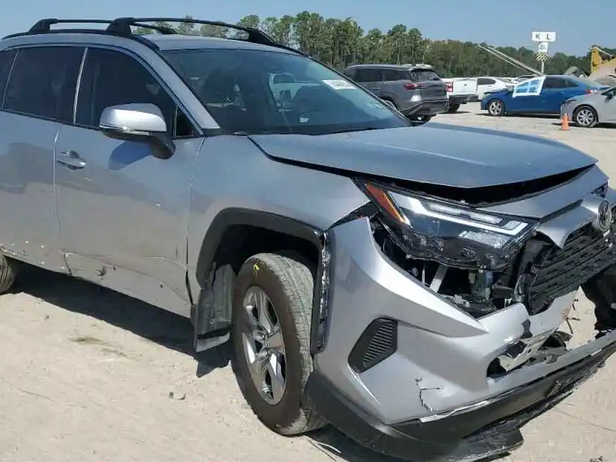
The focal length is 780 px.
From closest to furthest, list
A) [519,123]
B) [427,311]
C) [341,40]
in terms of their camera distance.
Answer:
[427,311] < [519,123] < [341,40]

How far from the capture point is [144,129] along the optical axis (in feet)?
12.2

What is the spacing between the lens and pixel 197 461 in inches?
138

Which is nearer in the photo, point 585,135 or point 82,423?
point 82,423

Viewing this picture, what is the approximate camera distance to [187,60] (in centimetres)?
431

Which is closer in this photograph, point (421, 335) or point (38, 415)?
point (421, 335)

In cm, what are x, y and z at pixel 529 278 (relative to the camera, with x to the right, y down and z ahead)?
(87, 18, 309)

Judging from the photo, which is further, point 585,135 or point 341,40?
point 341,40

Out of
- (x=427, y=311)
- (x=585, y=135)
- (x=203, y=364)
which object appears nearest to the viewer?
(x=427, y=311)

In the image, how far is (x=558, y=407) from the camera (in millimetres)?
4003

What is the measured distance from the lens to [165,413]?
155 inches

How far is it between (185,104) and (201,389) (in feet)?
4.97

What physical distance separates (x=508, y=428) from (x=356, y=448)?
2.42 ft

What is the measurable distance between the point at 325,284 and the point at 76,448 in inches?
57.0

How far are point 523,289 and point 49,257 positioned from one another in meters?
3.03

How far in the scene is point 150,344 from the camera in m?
4.82

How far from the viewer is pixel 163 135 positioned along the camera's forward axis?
153 inches

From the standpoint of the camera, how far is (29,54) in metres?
5.23

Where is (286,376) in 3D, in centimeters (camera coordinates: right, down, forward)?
(-9, 63, 343)

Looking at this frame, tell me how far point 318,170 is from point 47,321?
2.76 m

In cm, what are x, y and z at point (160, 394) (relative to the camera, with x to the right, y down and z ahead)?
(-78, 86, 414)

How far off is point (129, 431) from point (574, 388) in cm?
206

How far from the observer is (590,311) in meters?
5.18
